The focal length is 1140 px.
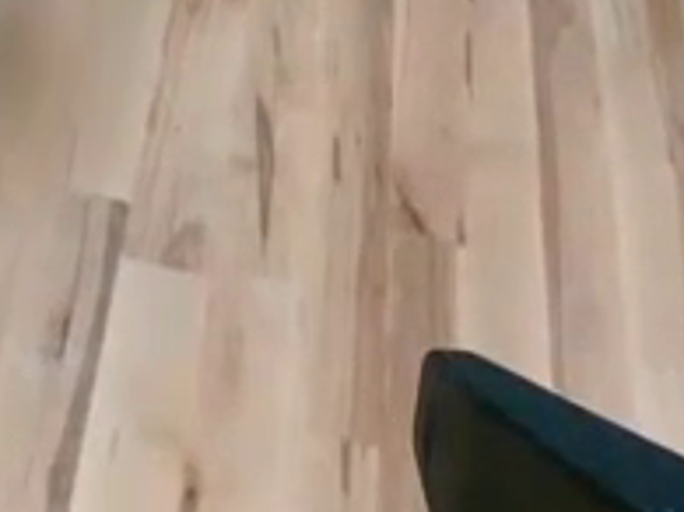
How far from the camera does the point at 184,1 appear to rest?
0.655 meters

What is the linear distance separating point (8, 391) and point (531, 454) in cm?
42.9

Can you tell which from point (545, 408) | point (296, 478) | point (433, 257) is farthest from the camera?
point (433, 257)

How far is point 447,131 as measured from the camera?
0.673 m

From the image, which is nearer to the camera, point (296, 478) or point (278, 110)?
point (296, 478)

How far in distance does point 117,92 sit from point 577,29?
31.7 cm

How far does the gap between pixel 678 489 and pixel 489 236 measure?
56.0 cm

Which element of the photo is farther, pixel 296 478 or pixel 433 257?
pixel 433 257

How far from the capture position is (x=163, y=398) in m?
0.513

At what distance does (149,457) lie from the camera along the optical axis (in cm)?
49.5

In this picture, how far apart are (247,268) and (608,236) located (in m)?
0.217

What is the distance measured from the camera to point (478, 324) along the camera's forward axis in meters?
0.605

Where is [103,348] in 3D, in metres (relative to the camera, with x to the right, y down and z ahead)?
(-0.110, 0.043, 0.515)

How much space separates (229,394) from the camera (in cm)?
52.8

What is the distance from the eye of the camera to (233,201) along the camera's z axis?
23.20 inches

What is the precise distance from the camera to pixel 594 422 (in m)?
0.095

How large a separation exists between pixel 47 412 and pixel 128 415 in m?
0.036

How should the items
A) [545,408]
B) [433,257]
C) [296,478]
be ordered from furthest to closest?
1. [433,257]
2. [296,478]
3. [545,408]

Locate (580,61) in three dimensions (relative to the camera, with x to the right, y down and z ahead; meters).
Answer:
(0.142, -0.121, 0.748)

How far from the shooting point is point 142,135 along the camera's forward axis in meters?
0.590

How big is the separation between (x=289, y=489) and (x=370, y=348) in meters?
0.090

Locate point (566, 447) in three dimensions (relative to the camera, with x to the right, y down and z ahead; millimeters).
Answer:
(16, 14, 88)
